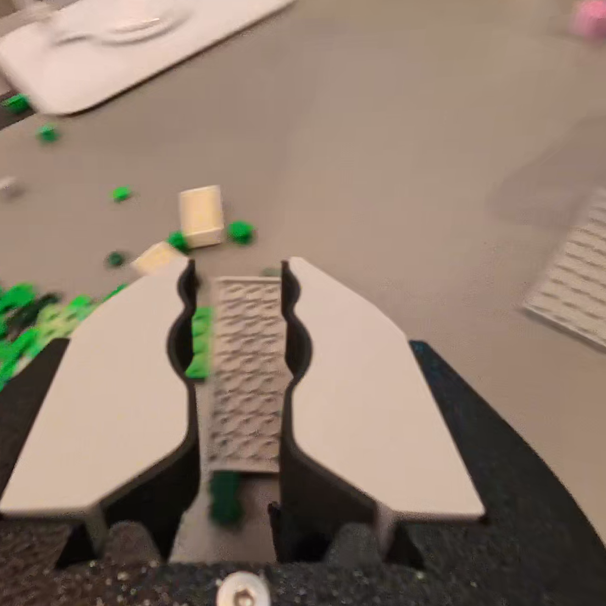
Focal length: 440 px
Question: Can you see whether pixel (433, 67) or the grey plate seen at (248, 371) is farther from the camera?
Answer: pixel (433, 67)

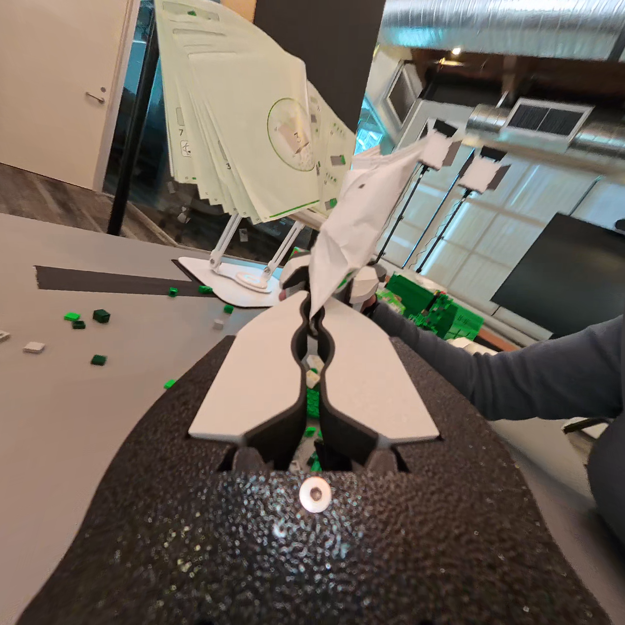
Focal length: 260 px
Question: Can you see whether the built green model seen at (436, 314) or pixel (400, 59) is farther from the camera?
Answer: pixel (400, 59)

